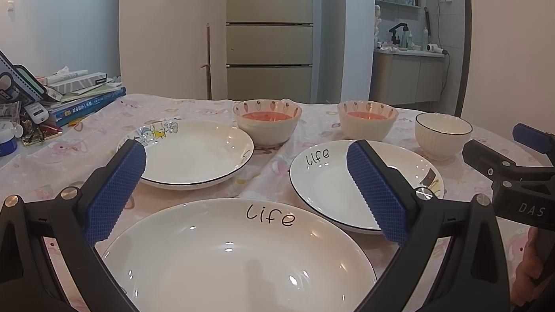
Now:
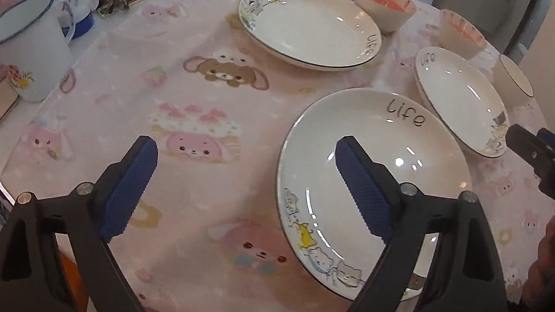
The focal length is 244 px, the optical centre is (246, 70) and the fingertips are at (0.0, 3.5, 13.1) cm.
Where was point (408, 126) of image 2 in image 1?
[276, 229]
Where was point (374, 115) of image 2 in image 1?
[230, 223]
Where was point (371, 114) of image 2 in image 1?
[226, 223]
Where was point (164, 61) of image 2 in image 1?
[55, 182]
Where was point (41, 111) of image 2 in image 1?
out of view
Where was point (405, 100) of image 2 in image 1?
[266, 203]
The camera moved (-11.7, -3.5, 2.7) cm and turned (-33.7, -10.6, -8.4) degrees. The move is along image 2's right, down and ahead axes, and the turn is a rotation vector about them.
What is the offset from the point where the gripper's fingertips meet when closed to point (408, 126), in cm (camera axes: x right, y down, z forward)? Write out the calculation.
Same point in image 1: (276, 229)
Lens distortion: too large to triangulate
Depth by eye ≈ 21.5 cm
Right of the camera ≈ 17.4 cm
Down from the camera ≈ 6.0 cm
Offset = (right, down, depth) − fingertips = (17.4, 6.0, 21.5) − (0.0, 3.5, 13.1) = (17.4, 2.5, 8.4) cm
If I closed now, would that point be between the fingertips? no
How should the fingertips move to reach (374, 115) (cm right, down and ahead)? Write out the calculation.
Same point in image 1: (230, 223)
Lens distortion: too large to triangulate
Depth by eye ≈ 22.6 cm
Right of the camera ≈ 13.3 cm
Down from the camera ≈ 4.6 cm
Offset = (right, down, depth) − fingertips = (13.3, 4.6, 22.6) − (0.0, 3.5, 13.1) = (13.3, 1.1, 9.5) cm
If I closed now, would that point be between the fingertips? no
